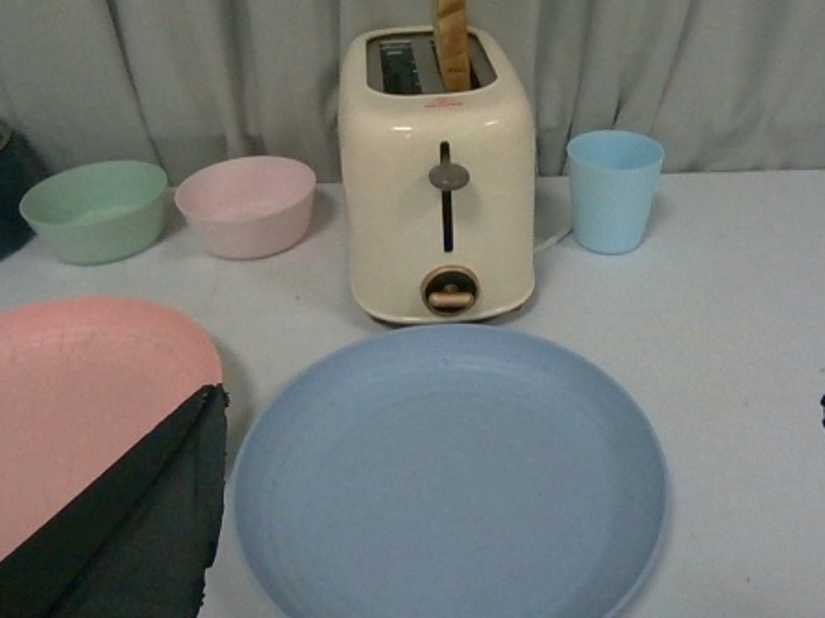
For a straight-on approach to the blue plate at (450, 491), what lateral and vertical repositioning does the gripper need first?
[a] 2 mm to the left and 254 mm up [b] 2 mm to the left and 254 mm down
b
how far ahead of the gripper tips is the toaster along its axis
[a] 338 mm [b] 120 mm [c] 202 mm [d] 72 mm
a
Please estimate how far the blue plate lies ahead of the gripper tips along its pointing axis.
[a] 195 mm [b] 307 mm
a
